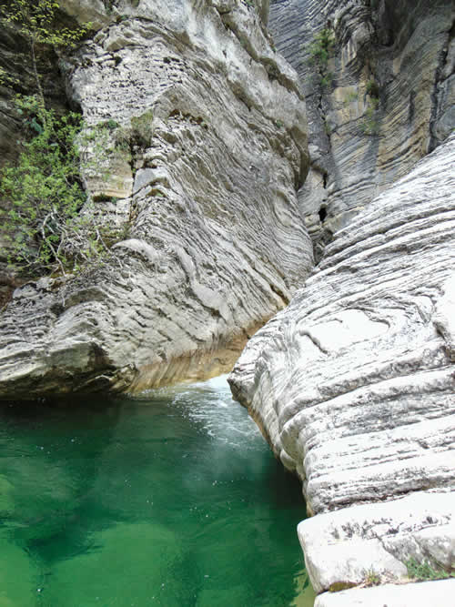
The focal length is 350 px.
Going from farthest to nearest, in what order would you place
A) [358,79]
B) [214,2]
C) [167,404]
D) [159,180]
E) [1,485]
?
[358,79]
[214,2]
[159,180]
[167,404]
[1,485]

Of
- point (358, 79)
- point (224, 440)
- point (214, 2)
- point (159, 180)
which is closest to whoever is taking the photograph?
point (224, 440)

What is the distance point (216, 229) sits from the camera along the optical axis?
8555 millimetres

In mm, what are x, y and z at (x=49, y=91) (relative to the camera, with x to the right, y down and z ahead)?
(-4457, -5312, 8820)

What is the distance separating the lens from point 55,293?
19.3ft

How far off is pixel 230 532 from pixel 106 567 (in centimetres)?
108

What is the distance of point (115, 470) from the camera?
4.07m

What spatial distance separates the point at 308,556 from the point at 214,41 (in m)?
12.3

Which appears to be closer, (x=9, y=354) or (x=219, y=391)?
(x=9, y=354)

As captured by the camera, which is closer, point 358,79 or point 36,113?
point 36,113

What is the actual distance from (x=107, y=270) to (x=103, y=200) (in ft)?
6.55

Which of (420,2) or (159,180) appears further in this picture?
(420,2)

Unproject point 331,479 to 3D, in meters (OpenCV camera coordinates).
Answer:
(0.68, 1.14, 2.29)

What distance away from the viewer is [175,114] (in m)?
8.55

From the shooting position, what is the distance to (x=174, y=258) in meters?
6.88

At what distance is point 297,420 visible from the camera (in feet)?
9.32

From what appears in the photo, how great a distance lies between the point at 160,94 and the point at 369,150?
29.3 feet

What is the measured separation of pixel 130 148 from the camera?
7.80 meters

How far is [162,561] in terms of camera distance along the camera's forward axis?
9.16 ft

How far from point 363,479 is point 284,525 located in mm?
1570

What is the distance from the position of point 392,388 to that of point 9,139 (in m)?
9.44

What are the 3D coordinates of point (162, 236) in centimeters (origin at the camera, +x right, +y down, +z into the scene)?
(-127, -131, 687)

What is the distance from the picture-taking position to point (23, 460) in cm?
407
